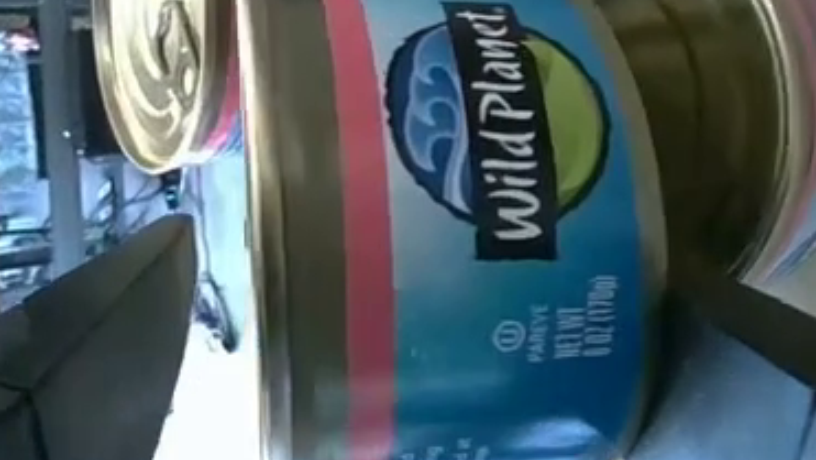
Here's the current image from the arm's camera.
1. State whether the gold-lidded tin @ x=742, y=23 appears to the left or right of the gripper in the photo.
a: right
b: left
a
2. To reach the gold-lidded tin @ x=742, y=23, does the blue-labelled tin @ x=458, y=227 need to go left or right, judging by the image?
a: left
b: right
b
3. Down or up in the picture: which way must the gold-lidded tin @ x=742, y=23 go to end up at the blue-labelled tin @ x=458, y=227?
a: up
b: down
b
